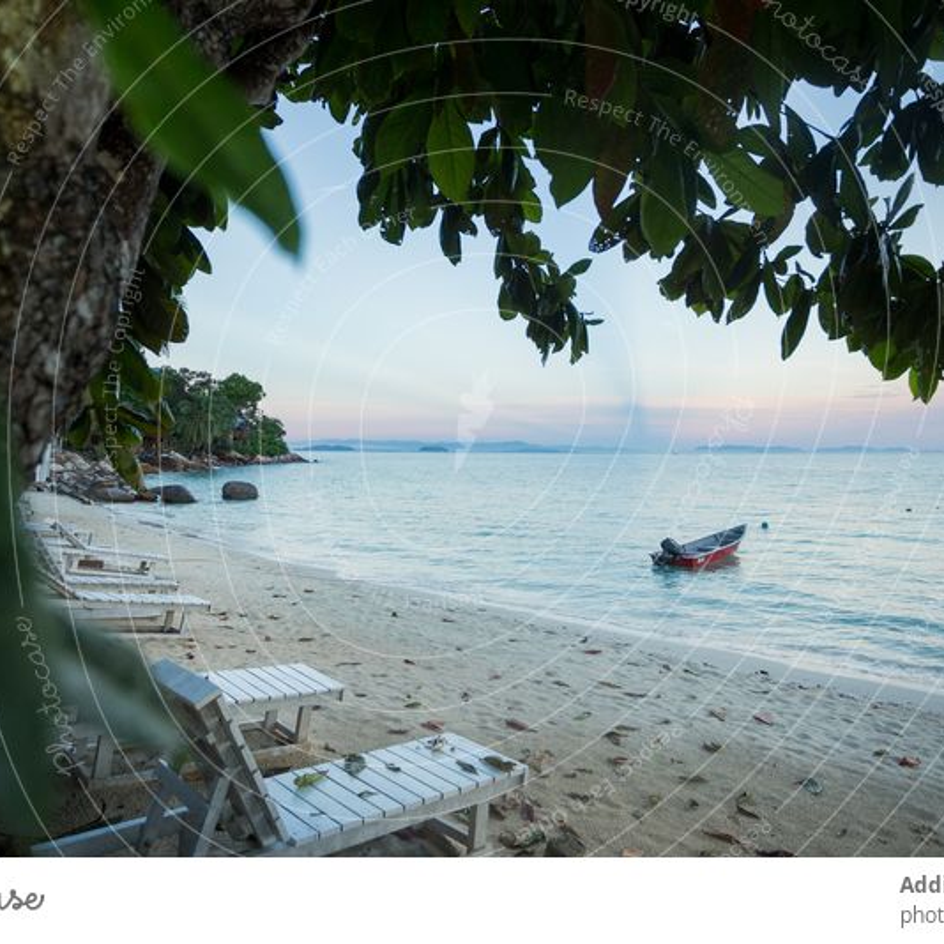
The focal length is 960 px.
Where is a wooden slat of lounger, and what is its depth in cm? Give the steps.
Pixel: (368, 791)
Edge pixels: (326, 771), (407, 808)
Apparent span = sqrt((407 - 326)**2 + (808 - 771)**2) = 89 px
Actual span ~ 32.9 cm
Distance = focal length * actual span / apparent span = 960 * 32.9 / 89 = 354.9 cm
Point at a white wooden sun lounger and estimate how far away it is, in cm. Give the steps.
Pixel: (297, 794)
Edge pixels: (32, 851), (524, 784)
Apparent span = sqrt((524 - 32)**2 + (851 - 784)**2) = 497 px
Actual span ~ 177.5 cm
Distance = focal length * actual span / apparent span = 960 * 177.5 / 497 = 342.9 cm
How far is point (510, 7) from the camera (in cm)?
283.2
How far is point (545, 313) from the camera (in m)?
4.101
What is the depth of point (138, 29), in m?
1.316
